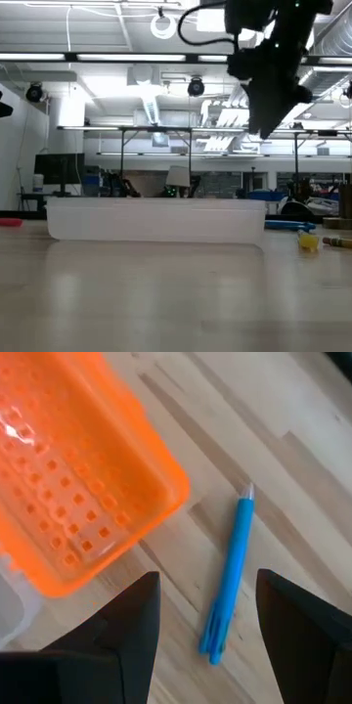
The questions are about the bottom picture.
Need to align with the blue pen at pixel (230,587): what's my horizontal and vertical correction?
3.1 cm right, then 7.3 cm down.

